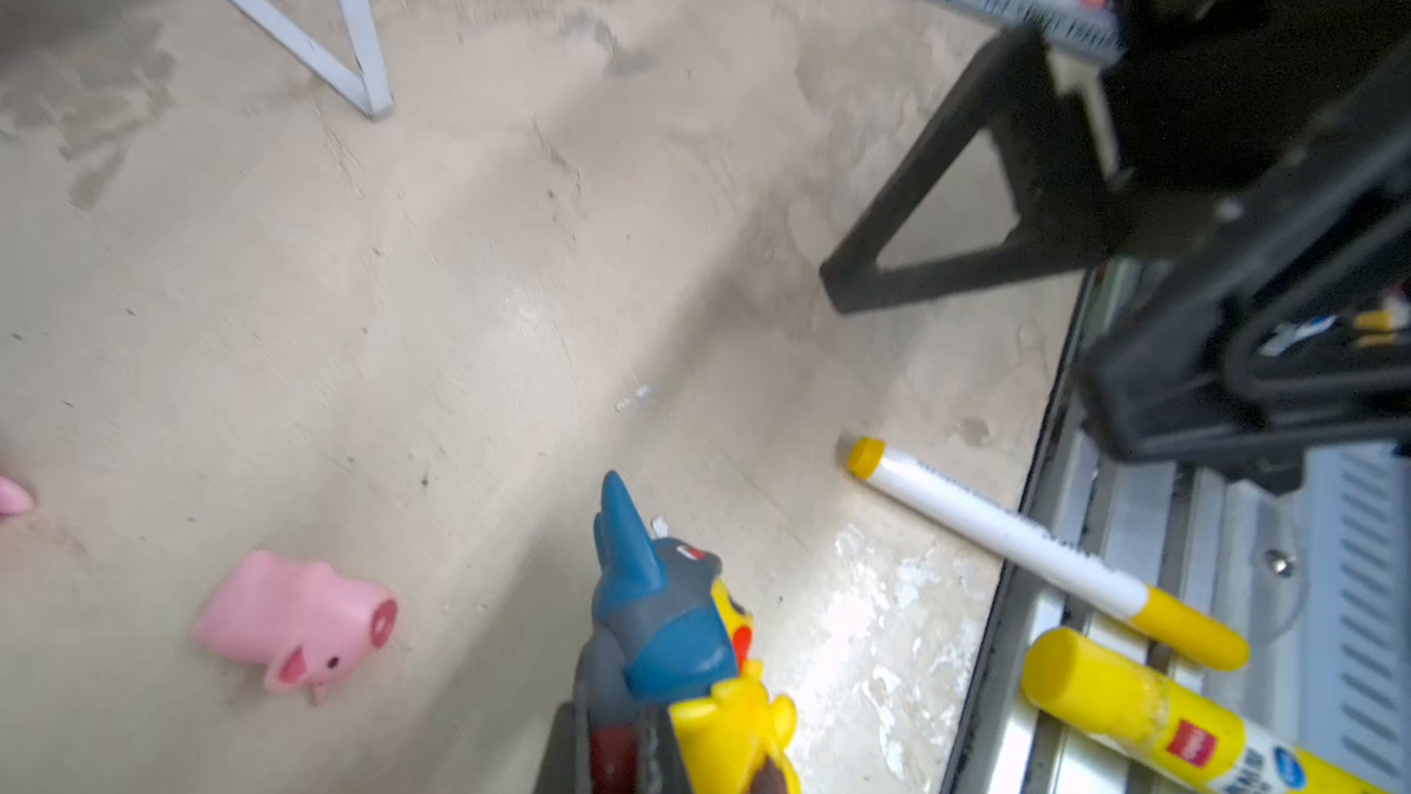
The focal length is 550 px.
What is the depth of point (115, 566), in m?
0.166
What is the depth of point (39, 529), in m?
0.168
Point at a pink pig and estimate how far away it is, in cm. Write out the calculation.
Pixel: (293, 619)
Edge pixels: (231, 573), (359, 662)
Span in the image = sqrt((359 - 231)**2 + (662 - 573)**2) = 156 px
Physical span ~ 4.0 cm
Distance from the camera = focal length * physical span / span in the image = 550 * 4.0 / 156 = 14.1 cm
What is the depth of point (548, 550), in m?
0.182
